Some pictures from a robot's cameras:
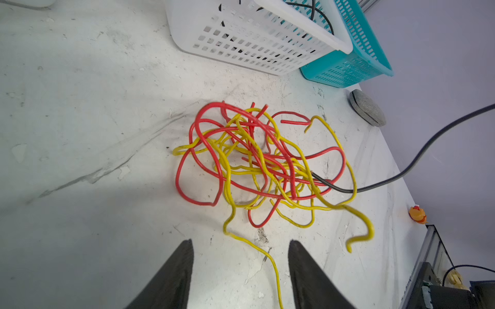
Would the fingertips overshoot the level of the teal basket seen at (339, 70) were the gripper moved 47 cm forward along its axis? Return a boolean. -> True
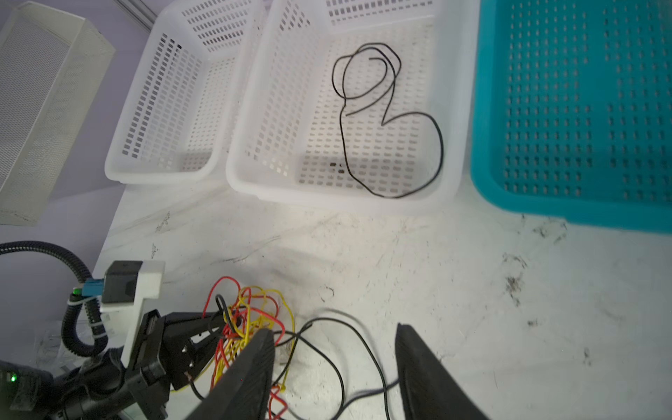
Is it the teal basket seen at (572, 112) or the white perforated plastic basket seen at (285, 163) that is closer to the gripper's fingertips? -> The white perforated plastic basket
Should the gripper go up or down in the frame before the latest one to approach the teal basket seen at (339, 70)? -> Up
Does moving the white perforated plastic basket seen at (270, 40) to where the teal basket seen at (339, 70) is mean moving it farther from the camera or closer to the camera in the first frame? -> Farther
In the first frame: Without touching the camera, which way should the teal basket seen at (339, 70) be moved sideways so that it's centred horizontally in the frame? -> Left
